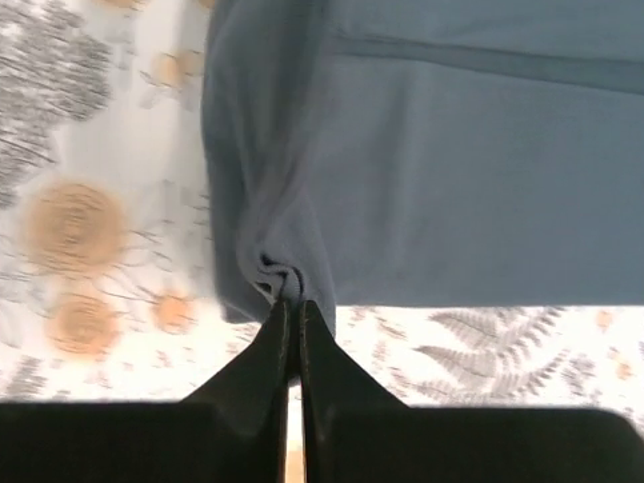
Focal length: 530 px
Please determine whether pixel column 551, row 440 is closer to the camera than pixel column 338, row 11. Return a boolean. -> True
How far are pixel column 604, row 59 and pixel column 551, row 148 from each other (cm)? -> 5
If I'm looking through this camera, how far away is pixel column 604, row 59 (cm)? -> 27
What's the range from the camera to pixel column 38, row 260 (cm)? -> 21
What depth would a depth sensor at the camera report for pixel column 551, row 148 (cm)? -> 27
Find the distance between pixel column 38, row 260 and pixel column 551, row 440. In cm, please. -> 22
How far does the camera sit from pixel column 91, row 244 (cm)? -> 22
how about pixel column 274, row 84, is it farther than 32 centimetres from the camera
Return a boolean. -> False
